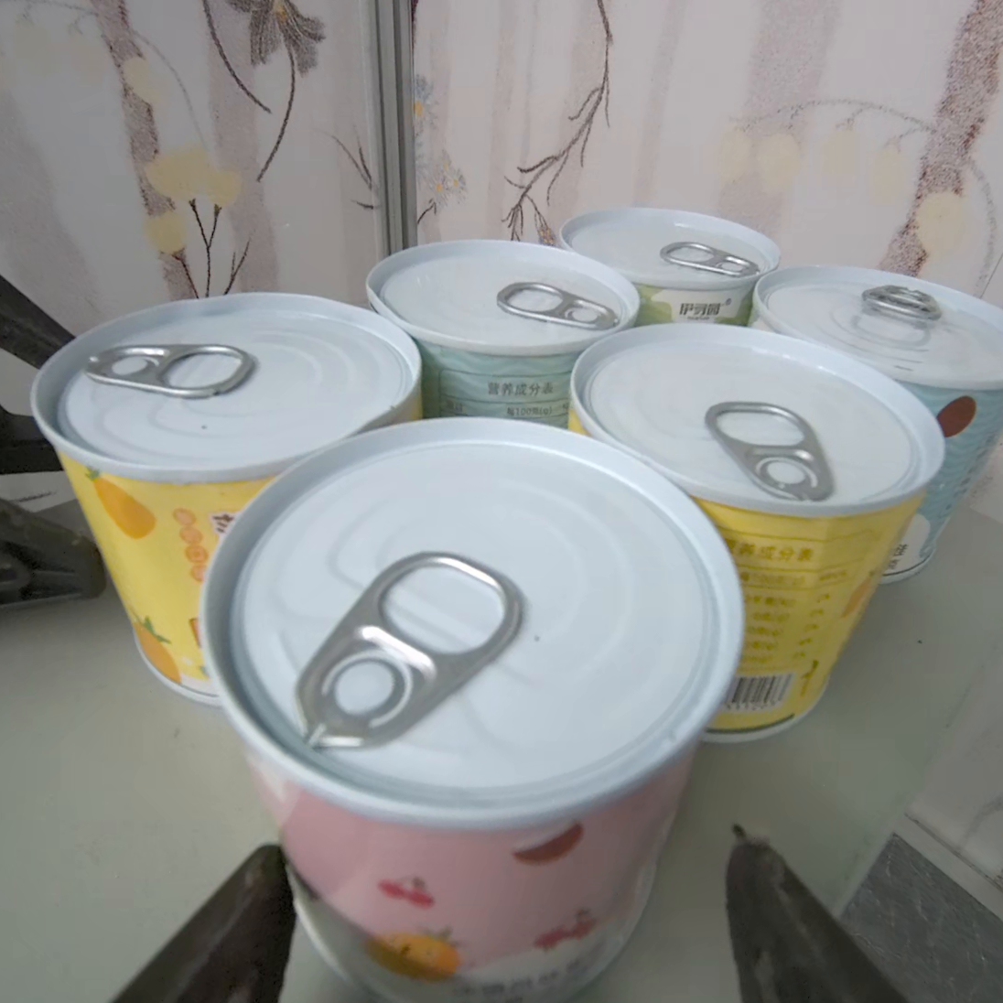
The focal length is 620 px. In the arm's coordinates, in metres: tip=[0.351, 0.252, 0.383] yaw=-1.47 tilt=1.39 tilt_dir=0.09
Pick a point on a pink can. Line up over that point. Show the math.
Pink can: pixel (469, 615)
Where the gripper would land: (502, 882)
Offset right in the picture ≈ -0.006 m
Offset up in the picture ≈ 0.016 m
Picture right, in the arm's axes = (cos(yaw), sin(yaw)) = (cos(-1.47), sin(-1.47)) = (0.101, -0.995)
Picture up, in the arm's axes = (-sin(yaw), cos(yaw)) = (0.995, 0.101)
Move = offset right · picture right + offset up · picture up = -0.006 · (0.101, -0.995) + 0.016 · (0.995, 0.101) = (0.015, 0.008) m
Goal = tip + move = (0.351, 0.252) + (0.015, 0.008) = (0.366, 0.260) m
Length of the move = √(0.015² + 0.008²) = 0.017 m
Already lined up (within 0.02 m)? 0.017 < 0.02, so yes
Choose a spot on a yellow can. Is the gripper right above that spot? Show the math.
Yellow can: pixel (799, 444)
Where the gripper would land: (502, 882)
Offset right in the picture ≈ 0.055 m
Offset up in the picture ≈ 0.062 m
Picture right, in the arm's axes = (cos(yaw), sin(yaw)) = (cos(-1.47), sin(-1.47)) = (0.101, -0.995)
Picture up, in the arm's axes = (-sin(yaw), cos(yaw)) = (0.995, 0.101)
Move = offset right · picture right + offset up · picture up = 0.055 · (0.101, -0.995) + 0.062 · (0.995, 0.101) = (0.067, -0.048) m
Goal = tip + move = (0.351, 0.252) + (0.067, -0.048) = (0.418, 0.204) m
Length of the move = √(0.067² + (-0.048)²) = 0.082 m
Lined up (within 0.02 m)? 0.082 ≥ 0.02, so no
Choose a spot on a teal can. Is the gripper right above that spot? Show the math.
Teal can: pixel (970, 360)
Where the gripper would land: (502, 882)
Offset right in the picture ≈ 0.117 m
Offset up in the picture ≈ 0.106 m
Picture right, in the arm's axes = (cos(yaw), sin(yaw)) = (cos(-1.47), sin(-1.47)) = (0.101, -0.995)
Picture up, in the arm's axes = (-sin(yaw), cos(yaw)) = (0.995, 0.101)
Move = offset right · picture right + offset up · picture up = 0.117 · (0.101, -0.995) + 0.106 · (0.995, 0.101) = (0.117, -0.106) m
Goal = tip + move = (0.351, 0.252) + (0.117, -0.106) = (0.468, 0.146) m
Length of the move = √(0.117² + (-0.106)²) = 0.158 m
Lined up (within 0.02 m)? 0.158 ≥ 0.02, so no
